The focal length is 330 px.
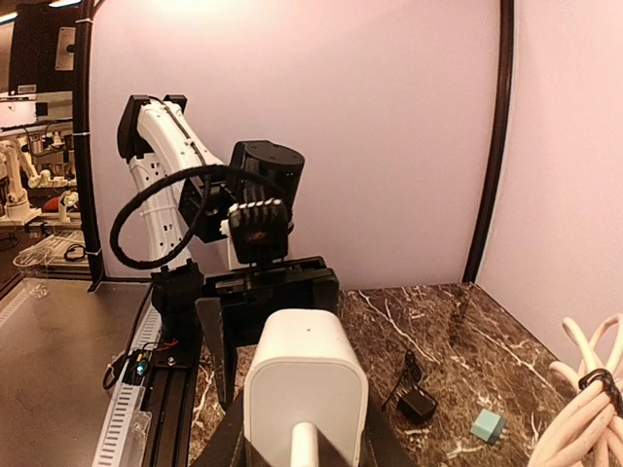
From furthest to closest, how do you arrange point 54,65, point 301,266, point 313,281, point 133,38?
point 54,65
point 133,38
point 301,266
point 313,281

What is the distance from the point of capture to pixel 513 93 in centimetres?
70.3

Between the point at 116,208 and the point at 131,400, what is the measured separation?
448 millimetres

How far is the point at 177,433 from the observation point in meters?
0.377

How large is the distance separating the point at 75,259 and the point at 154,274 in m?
0.496

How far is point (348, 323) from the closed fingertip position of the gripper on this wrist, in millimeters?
591

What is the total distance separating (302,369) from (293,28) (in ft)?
2.341

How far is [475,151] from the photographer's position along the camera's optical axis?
0.783 meters

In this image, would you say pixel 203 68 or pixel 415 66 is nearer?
pixel 203 68

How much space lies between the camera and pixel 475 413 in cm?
42.6

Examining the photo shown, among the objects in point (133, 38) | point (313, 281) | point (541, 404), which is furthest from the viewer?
point (133, 38)

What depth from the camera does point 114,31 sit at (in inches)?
21.35

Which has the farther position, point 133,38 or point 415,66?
point 415,66

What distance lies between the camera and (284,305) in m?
0.249

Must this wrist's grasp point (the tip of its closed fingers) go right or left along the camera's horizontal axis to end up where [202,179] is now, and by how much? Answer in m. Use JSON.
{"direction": "left", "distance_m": 0.111}

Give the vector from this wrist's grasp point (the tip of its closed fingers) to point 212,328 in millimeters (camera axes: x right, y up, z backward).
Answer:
(-63, -14, -128)

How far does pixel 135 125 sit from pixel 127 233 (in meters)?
0.356

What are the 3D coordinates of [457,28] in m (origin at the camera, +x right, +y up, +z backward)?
(0.382, 0.509, -0.656)

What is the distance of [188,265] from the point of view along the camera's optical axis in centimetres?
53.7

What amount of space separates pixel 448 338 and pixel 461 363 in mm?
79

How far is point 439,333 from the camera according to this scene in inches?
25.07

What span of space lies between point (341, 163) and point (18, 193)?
1.171 meters

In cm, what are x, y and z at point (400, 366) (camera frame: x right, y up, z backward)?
(17.4, -23.3, -54.4)

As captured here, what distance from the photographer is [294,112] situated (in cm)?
67.7

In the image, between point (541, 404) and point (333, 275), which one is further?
point (541, 404)

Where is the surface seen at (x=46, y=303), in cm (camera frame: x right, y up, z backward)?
(-58.5, -15.6, -59.6)

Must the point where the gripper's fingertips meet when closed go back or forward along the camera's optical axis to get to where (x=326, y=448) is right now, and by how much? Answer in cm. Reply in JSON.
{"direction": "back", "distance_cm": 2.7}
